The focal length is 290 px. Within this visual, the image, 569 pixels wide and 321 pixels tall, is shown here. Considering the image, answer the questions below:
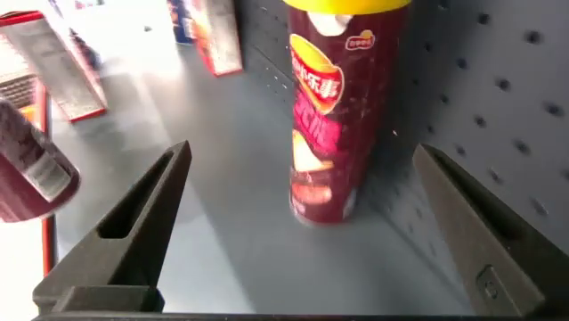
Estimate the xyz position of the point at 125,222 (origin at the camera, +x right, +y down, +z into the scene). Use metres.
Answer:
(-0.046, 0.018, 0.084)

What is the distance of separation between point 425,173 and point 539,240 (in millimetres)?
42

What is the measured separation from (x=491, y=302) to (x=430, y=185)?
0.043 metres

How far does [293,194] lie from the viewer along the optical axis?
0.927 ft

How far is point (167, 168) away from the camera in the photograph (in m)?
0.101

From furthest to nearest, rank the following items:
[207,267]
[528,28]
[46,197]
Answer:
1. [207,267]
2. [46,197]
3. [528,28]

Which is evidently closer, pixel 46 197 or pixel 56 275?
pixel 56 275

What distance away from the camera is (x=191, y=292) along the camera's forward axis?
0.260 meters

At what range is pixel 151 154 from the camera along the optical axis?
36.7 cm

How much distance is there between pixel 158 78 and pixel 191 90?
6.5 cm

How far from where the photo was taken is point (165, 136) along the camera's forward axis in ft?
1.262

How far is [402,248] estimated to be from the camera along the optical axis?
0.287 m

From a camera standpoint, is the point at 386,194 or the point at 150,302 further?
the point at 386,194

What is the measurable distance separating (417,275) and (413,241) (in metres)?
0.032

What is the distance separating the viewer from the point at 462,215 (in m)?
0.089

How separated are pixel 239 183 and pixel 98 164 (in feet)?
0.584

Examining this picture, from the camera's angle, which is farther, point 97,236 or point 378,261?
point 378,261

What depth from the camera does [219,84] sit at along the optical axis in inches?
17.72

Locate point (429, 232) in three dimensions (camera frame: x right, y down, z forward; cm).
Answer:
(13.0, 6.4, 25.9)

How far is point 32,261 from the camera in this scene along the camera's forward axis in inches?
10.83

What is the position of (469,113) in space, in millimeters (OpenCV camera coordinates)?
(118, -30, 184)

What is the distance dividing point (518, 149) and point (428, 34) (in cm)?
8.7

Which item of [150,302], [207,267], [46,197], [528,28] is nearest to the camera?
[150,302]
